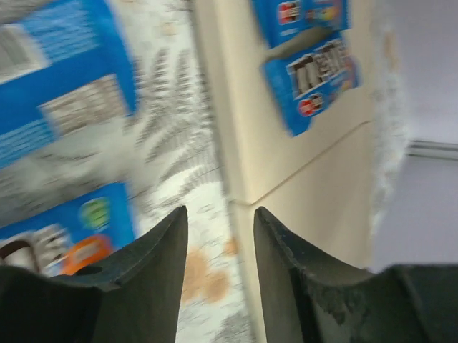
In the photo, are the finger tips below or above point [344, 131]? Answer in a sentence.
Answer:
The finger tips appear below point [344, 131] in the photo.
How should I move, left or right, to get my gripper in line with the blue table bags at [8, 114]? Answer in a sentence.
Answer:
To center on the blue table bags at [8, 114], the arm must translate left.
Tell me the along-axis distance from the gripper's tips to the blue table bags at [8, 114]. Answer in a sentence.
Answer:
Projected onto the approach axis, the distance from the fingertips to the blue table bags at [8, 114] comes to 2.0 centimetres.
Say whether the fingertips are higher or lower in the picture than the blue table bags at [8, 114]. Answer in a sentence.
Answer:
In the picture, the fingertips appear lower than the blue table bags at [8, 114].
